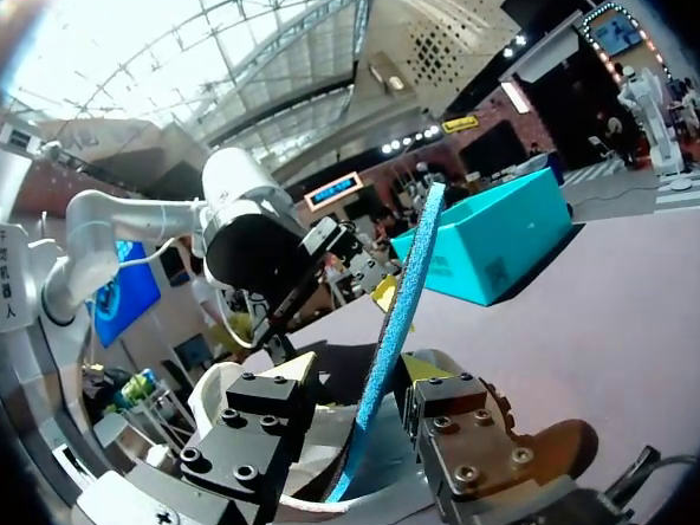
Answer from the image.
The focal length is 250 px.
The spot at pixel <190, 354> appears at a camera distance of seven feet.
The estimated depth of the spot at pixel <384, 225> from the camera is eleven feet.
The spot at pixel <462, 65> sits fourteen feet from the camera.
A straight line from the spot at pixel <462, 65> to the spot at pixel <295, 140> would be sixteen feet long.
